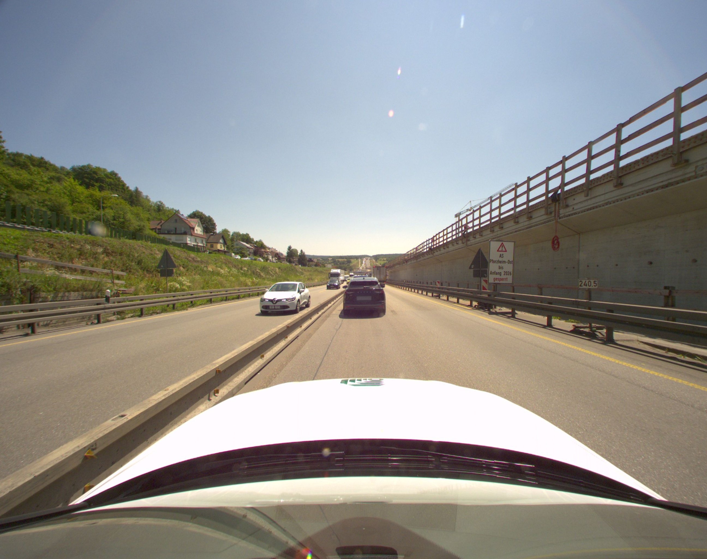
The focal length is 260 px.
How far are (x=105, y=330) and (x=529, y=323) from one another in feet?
45.1

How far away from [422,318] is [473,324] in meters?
1.98

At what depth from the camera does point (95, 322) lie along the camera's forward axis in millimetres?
11342

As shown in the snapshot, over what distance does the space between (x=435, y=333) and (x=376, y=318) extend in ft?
10.4

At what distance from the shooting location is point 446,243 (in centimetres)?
2585

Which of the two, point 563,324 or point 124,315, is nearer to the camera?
point 563,324

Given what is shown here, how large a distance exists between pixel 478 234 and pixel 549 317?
38.3ft

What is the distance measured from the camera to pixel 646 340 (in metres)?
6.21

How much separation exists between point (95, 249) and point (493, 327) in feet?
78.4

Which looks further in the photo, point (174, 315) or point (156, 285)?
point (156, 285)

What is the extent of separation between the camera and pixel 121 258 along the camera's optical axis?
1971 centimetres

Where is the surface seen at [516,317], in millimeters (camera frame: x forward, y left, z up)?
(9953, -5933, -1470)

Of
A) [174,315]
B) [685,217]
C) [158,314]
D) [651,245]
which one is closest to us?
[685,217]

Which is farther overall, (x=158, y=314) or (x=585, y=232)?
(x=158, y=314)

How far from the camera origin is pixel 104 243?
64.2 ft

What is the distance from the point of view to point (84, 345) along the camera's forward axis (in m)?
6.38

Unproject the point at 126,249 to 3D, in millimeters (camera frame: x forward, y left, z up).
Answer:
(21371, 18715, 2293)

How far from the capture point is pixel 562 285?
404 inches

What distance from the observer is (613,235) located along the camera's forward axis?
990cm

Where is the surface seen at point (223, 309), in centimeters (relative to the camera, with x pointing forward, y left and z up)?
(1419, 722, -167)

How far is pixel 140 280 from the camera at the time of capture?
16.8 m

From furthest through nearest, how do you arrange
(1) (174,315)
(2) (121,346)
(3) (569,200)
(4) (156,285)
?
(4) (156,285) → (1) (174,315) → (3) (569,200) → (2) (121,346)

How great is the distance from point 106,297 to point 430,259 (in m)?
30.3
